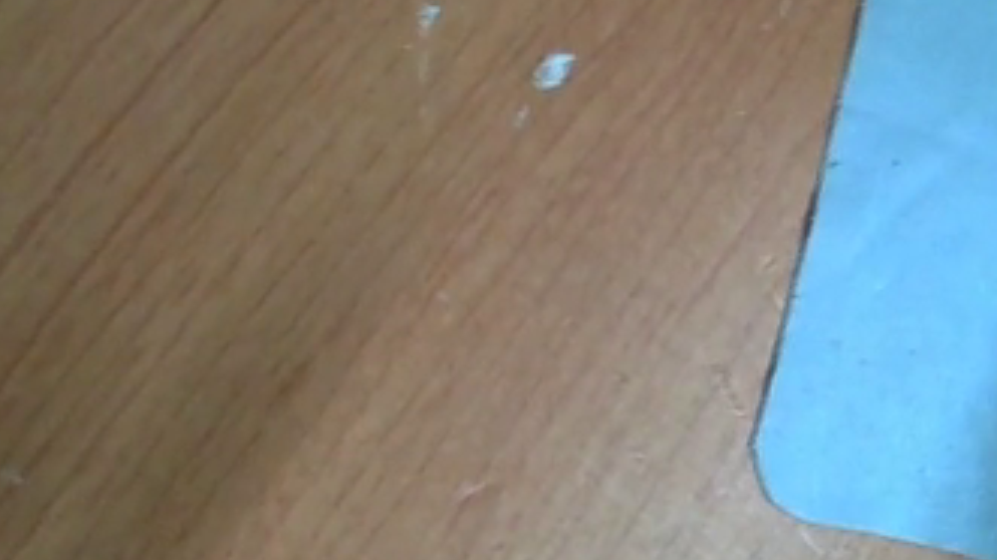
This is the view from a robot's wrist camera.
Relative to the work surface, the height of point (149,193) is 0.0 in.
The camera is 6.1 in above the work surface.
